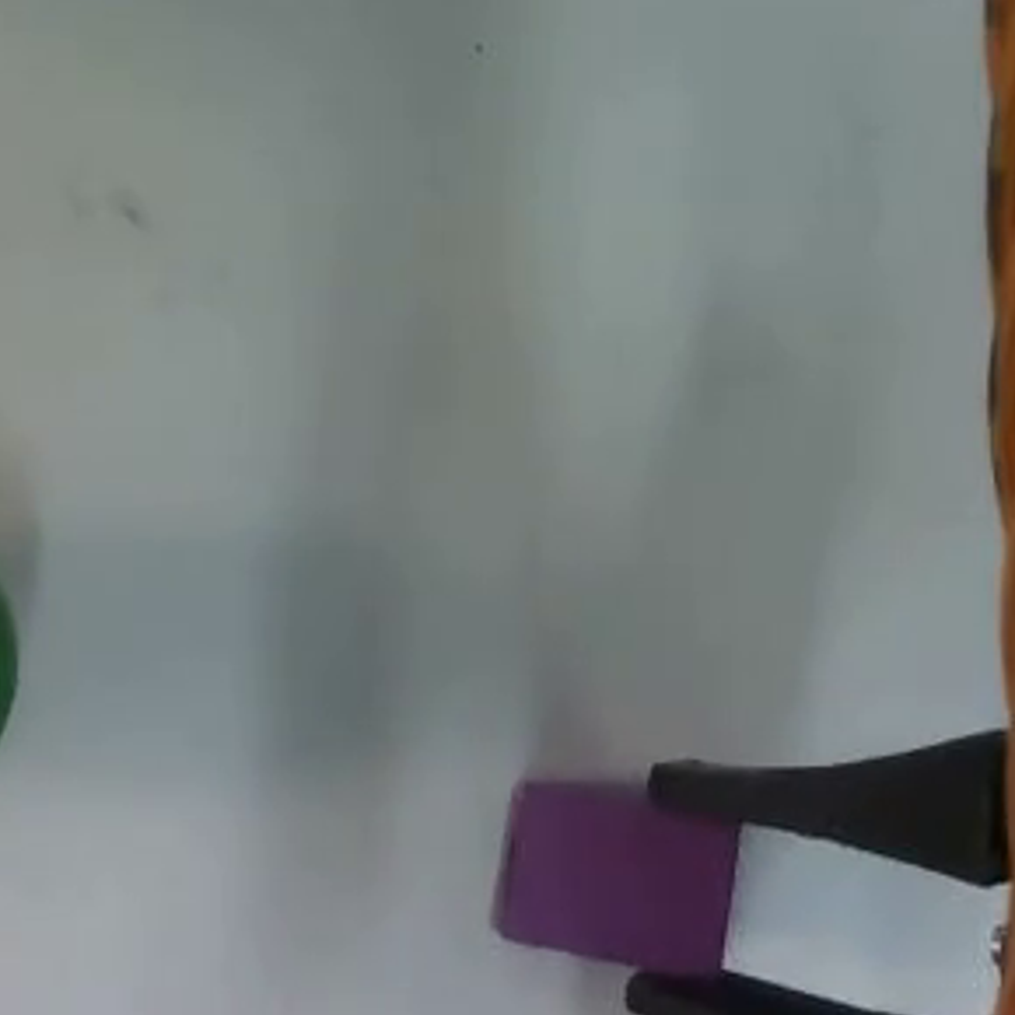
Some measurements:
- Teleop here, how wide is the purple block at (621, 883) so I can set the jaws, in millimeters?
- about 30 mm
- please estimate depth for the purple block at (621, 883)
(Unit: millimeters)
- about 392 mm
